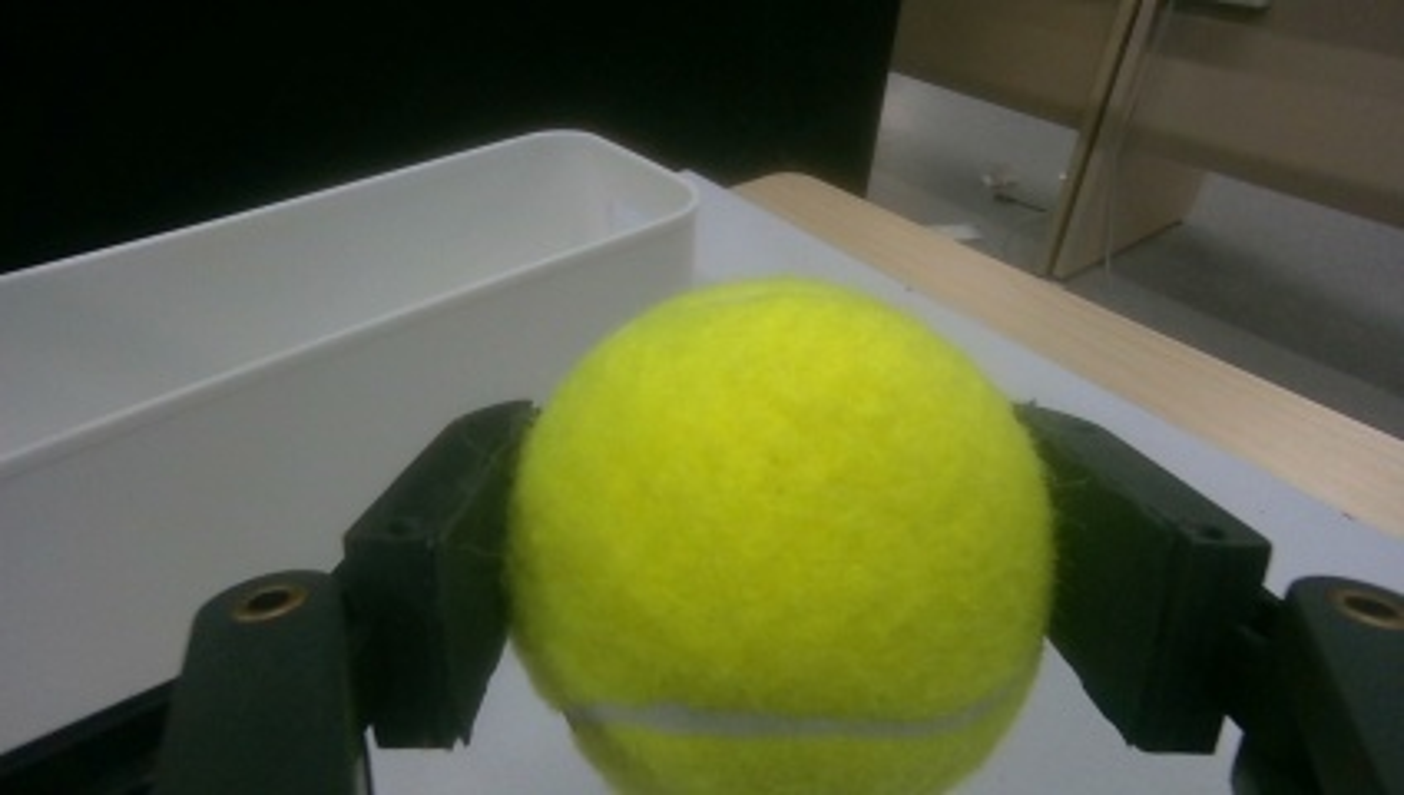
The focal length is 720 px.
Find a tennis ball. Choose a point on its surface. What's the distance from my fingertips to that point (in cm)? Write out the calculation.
Where the fingertips would meet: at (757, 439), depth ≈ 11.2 cm
Tennis ball: at (783, 541), depth ≈ 6.0 cm
Ahead = object depth − fingertip depth = 6.0 − 11.2 = -5.2 cm
Right of the fingertips ≈ -0.2 cm
Down from the fingertips ≈ 0.5 cm
Straight-line distance = √(ahead² + right² + down²) = √((-5.2)² + (-0.2)² + 0.5²) = 5.2 cm
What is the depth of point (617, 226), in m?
0.297
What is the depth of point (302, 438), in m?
0.190
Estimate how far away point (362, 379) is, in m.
0.192
